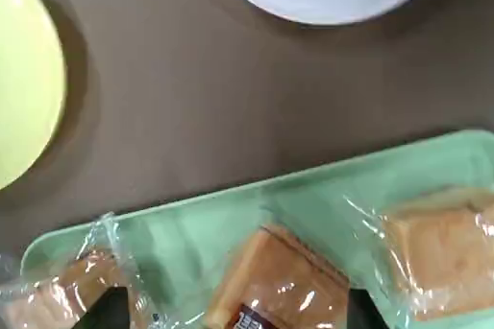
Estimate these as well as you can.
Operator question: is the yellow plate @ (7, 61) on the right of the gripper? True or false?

False

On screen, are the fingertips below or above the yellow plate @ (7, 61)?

In the photo, the fingertips are below the yellow plate @ (7, 61).

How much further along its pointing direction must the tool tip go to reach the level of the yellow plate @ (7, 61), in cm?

I'd say 13.1 cm.

